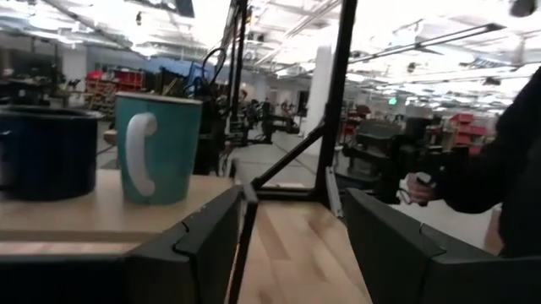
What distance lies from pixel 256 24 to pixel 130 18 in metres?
2.408

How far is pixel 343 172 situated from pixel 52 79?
225.19 inches

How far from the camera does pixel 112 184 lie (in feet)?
1.136

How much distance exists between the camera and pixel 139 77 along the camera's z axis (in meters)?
5.556

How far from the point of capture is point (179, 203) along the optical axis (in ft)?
1.044

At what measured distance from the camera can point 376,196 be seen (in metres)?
0.899

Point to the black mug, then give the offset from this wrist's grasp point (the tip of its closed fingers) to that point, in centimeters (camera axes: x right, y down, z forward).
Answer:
[46,152], offset (-23.4, -2.1, 15.9)

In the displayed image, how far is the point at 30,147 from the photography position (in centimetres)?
26.1

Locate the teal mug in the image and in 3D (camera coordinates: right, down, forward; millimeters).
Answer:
[158, 145], at (-119, -9, 286)

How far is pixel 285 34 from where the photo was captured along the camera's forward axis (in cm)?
548.9

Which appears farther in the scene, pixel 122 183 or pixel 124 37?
pixel 124 37

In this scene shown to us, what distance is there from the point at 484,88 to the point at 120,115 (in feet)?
21.664

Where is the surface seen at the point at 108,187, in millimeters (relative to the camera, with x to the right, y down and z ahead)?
(-202, 40, 336)

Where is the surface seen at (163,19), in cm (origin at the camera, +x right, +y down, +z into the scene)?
(-210.3, -261.8, 524.9)

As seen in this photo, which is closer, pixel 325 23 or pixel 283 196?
pixel 283 196

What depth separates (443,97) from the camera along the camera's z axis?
536.9cm

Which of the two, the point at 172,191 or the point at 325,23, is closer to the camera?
the point at 172,191

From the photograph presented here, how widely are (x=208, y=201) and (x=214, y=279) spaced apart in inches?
10.64

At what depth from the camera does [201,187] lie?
0.380m
